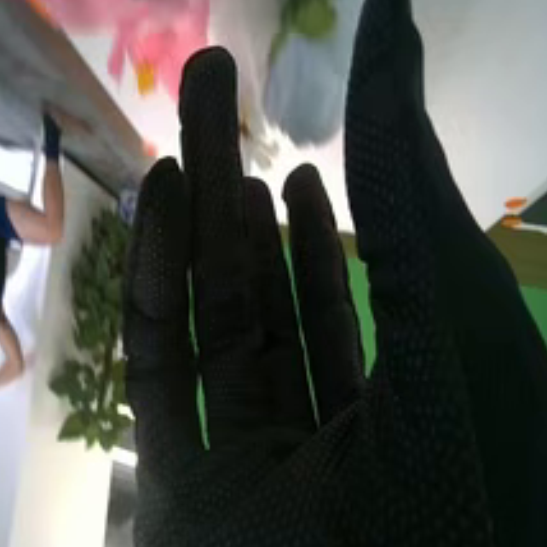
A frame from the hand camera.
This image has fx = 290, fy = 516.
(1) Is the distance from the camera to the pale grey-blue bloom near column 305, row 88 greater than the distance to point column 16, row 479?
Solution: No
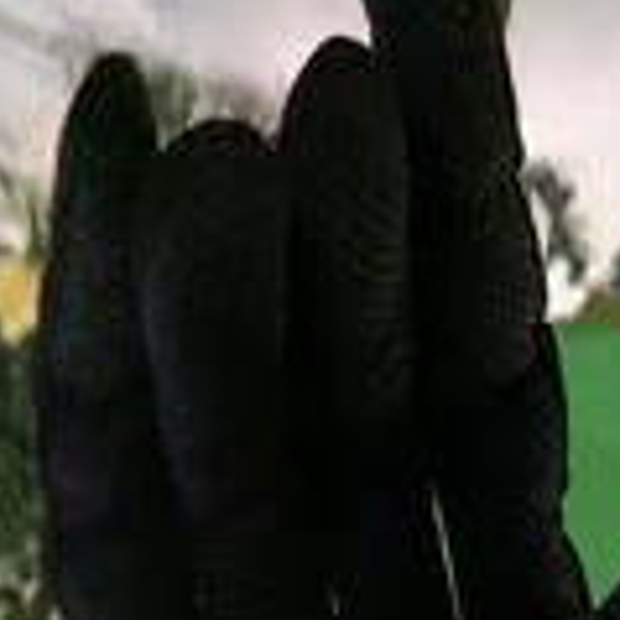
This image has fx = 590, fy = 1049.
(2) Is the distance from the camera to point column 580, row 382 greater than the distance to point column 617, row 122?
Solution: Yes
